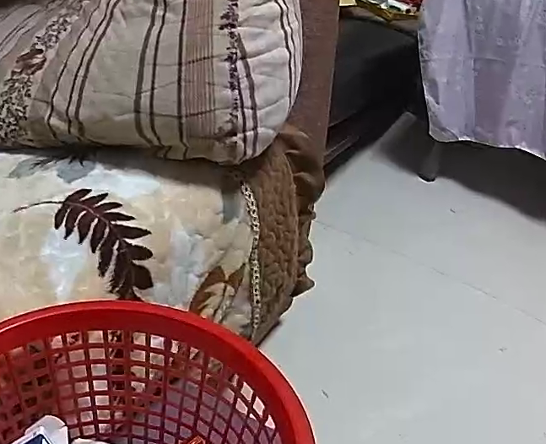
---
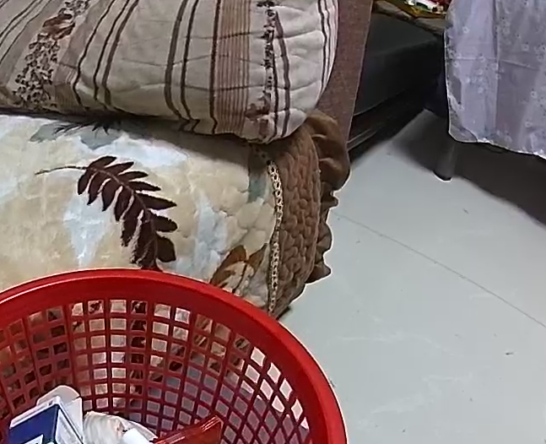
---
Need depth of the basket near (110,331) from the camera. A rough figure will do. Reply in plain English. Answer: It's roughly 11 inches from the lens.
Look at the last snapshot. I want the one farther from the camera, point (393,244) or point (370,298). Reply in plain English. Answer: My answer is point (393,244).
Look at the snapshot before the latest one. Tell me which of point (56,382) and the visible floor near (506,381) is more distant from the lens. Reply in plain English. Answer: The visible floor near (506,381) is deeper.
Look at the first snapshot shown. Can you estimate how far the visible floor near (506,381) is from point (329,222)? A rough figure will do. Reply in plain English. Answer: Somewhere around 24 inches.
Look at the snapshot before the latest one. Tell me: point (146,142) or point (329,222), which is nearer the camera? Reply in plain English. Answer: point (146,142)
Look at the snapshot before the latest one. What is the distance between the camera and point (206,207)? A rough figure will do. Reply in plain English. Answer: Approximately 18 inches.
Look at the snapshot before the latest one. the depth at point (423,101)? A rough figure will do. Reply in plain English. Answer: 65 inches or so.
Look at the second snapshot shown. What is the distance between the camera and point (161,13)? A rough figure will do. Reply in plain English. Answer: 19 inches, roughly.
